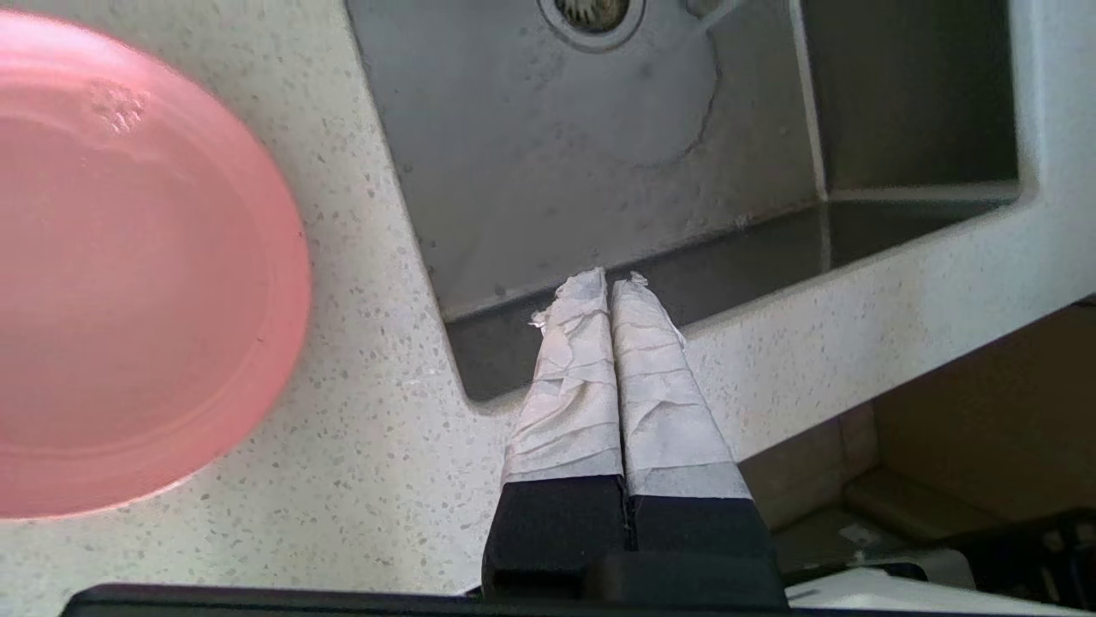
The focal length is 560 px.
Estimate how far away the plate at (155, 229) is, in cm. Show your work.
Real size ≈ 17.9 cm
Edges: (155, 58), (155, 493)
Size in pixels = 493 - 58 = 435 px
Depth = focal length · real size / size in pixels = 560 · 17.9 / 435 = 23.0 cm
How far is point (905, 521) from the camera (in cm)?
125.0
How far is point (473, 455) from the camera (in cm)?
31.7
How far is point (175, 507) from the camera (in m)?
0.268
